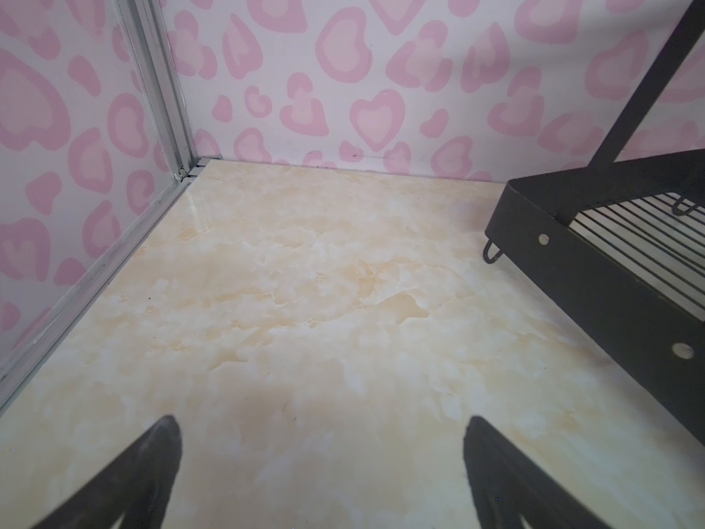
### Along the gripper's pointing direction, would the rack at column 594, row 274 lie beyond a 5 cm advance?
yes

### Could you tell me how far to the left or right the rack at column 594, row 274 is from the fingers?
right 18.4 cm

